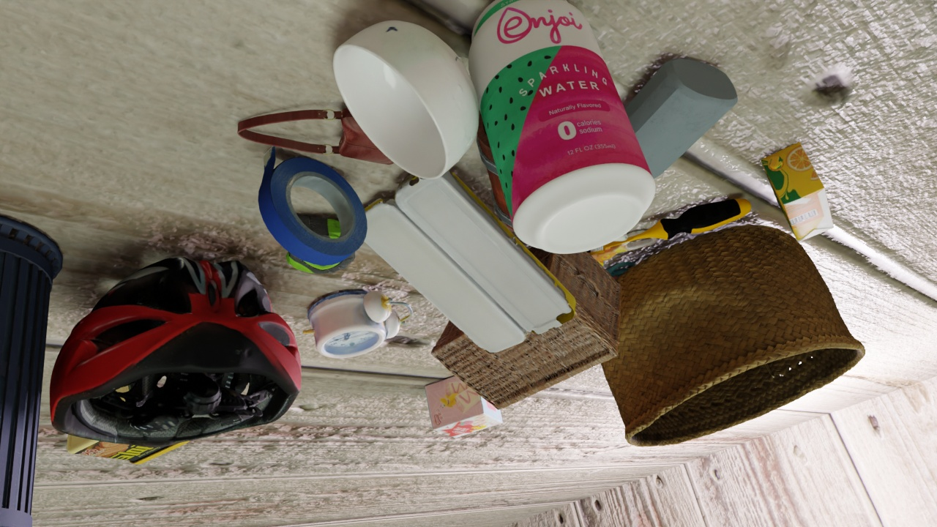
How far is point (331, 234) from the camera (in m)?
0.620
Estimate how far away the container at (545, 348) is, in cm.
76.3
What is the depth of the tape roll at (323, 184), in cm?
53.7
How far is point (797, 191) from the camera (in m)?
0.704
